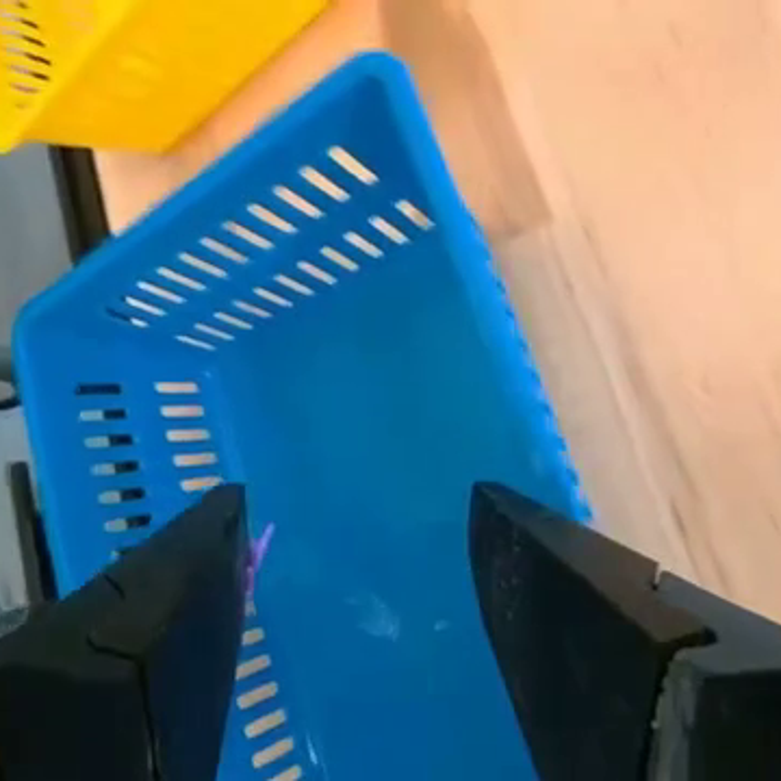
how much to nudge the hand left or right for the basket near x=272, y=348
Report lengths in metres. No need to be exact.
Left 0.02 metres
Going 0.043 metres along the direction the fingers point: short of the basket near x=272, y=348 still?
Yes
